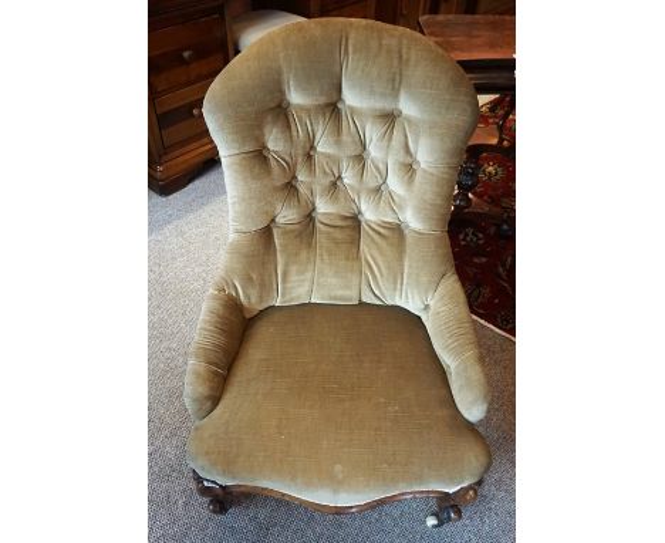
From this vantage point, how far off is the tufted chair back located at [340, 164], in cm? approx. 134.7cm
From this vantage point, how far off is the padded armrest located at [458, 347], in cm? approx. 125.4cm
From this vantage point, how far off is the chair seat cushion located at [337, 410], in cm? approx. 119.8cm
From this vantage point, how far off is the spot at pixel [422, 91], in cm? approx. 122.7cm
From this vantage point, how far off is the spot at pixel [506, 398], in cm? approx. 162.4cm
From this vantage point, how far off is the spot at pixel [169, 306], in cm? approx. 185.3cm
